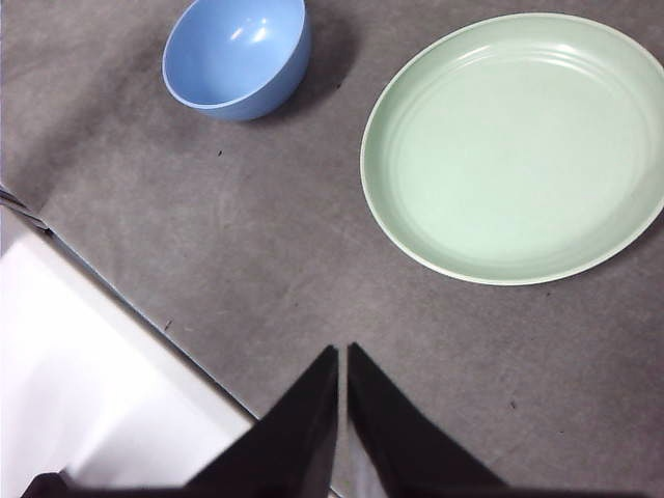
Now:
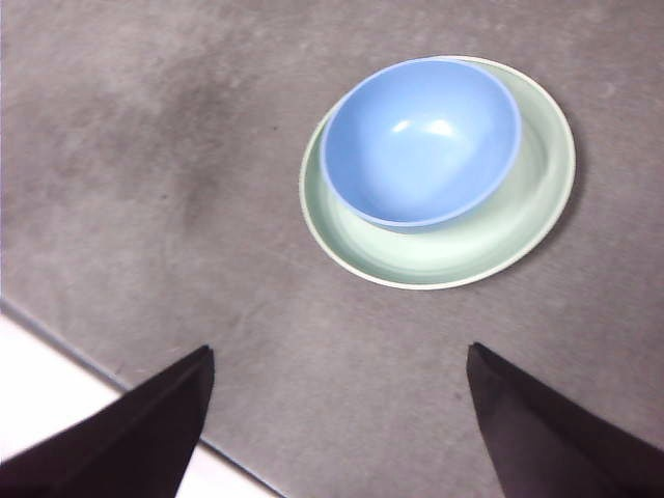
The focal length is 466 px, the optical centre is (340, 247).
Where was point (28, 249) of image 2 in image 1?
[88, 194]
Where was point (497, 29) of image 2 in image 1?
out of view
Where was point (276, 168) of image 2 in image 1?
[337, 131]
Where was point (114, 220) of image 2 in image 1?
[170, 173]
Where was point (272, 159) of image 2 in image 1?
[333, 120]
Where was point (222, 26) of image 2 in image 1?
out of view
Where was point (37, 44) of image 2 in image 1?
out of view
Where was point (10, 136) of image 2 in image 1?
[74, 75]
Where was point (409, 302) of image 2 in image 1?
[468, 294]
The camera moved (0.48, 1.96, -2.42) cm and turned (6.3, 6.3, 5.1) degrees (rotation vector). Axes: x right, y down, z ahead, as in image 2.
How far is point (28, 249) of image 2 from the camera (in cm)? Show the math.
In image 1: (88, 194)
Lens distortion: small
Corrected for the turn = (88, 194) rotated by (-6.3, -6.3, -5.1) degrees = (17, 270)
Parallax in y = 270 - 249 = 21 px
Pixels from centre = 270 - 247 = 23 px
Depth = (focal length * move down - pixels from centre * move ahead) / parallax = (466 * 1.96 - 23 * (-2.42)) / 21 = (913.36 - (-55.66)) / 21 = 969.02 / 21 = 46.1 cm
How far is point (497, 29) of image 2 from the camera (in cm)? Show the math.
In image 1: out of view, so can't triangulate
Depth ~ 41.2 cm
